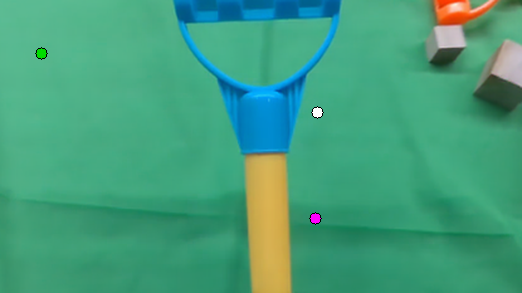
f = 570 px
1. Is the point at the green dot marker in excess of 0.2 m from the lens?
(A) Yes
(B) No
A
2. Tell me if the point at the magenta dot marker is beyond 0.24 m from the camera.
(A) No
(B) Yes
B
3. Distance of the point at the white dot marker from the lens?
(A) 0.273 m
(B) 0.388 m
B
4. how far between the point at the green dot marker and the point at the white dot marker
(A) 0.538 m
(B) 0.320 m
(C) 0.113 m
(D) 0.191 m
D
